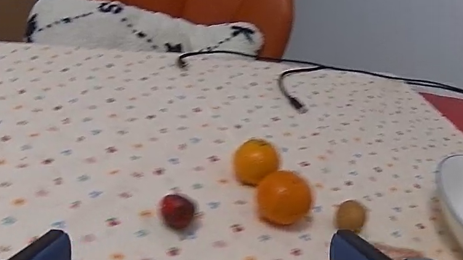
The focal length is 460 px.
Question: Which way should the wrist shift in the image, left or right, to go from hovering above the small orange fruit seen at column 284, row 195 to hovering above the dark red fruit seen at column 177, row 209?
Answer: Left.

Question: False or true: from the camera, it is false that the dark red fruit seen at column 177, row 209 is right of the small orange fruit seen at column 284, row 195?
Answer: True.

